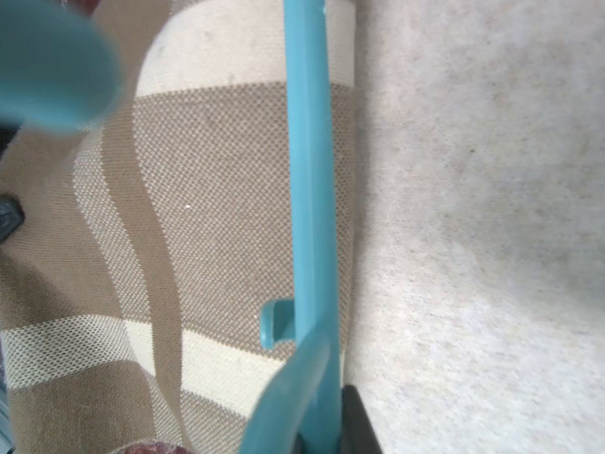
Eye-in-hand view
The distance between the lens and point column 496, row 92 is 127 mm.
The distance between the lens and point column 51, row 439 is 208 mm.
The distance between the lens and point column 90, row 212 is 196 mm.
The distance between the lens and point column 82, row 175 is 193 mm.
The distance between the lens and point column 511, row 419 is 137 mm.
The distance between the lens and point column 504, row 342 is 135 mm.
